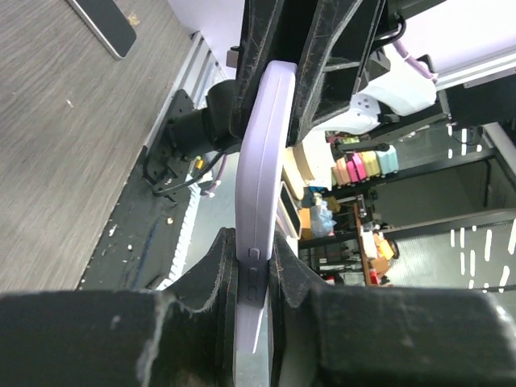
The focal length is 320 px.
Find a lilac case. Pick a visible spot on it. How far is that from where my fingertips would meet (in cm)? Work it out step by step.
Where the fingertips would meet: at (251, 234), depth ≈ 14.9 cm
Lilac case: at (262, 151), depth ≈ 8.4 cm
Ahead = object depth - fingertip depth = 8.4 - 14.9 = -6.5 cm
Right of the fingertips ≈ 0.4 cm
Down from the fingertips ≈ -3.0 cm
Total distance = √(ahead² + right² + down²) = √((-6.5)² + 0.4² + (-3.0)²) = 7.2 cm
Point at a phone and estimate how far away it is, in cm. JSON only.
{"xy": [101, 15], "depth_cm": 38.3}
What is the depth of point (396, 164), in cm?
468.7
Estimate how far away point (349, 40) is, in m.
0.161
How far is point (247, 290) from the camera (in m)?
0.110
